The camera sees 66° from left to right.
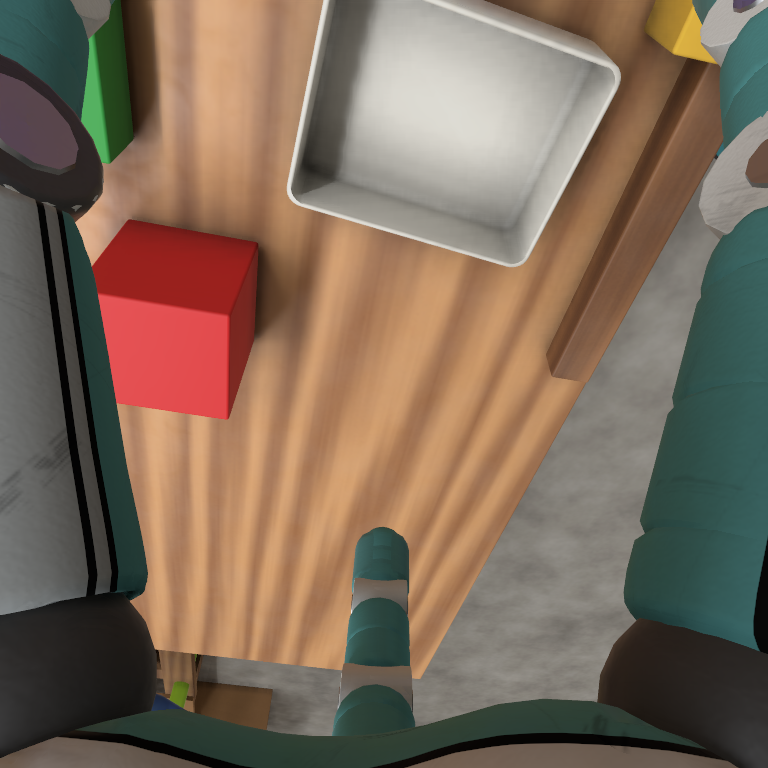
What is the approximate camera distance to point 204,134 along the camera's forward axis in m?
0.368

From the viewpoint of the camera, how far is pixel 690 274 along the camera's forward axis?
1383 millimetres

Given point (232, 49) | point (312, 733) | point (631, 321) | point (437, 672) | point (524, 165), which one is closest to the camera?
point (232, 49)

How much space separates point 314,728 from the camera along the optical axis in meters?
3.469

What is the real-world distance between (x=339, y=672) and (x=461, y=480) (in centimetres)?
271.7

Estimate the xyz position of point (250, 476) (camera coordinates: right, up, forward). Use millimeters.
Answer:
(-133, -92, 590)

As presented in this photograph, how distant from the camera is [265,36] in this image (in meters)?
0.331

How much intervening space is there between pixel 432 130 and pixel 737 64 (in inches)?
12.24

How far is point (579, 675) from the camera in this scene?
2.862 meters

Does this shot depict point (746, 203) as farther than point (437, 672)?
No

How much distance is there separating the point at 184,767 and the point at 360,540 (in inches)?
6.39

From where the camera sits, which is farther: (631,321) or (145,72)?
(631,321)

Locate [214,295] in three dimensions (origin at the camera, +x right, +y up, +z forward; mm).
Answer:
(-103, 54, 361)

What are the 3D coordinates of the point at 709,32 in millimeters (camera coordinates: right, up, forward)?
(43, 47, 79)

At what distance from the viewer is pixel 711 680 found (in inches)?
1.55

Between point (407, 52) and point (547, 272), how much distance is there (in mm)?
175

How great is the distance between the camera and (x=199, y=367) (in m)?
0.376

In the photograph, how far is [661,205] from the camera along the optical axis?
1.179ft

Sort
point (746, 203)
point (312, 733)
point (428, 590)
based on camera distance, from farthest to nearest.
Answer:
point (312, 733) → point (428, 590) → point (746, 203)

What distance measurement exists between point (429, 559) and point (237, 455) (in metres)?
0.258

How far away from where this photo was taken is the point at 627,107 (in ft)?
1.145

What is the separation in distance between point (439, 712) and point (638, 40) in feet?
11.568

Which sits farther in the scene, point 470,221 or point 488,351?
point 488,351
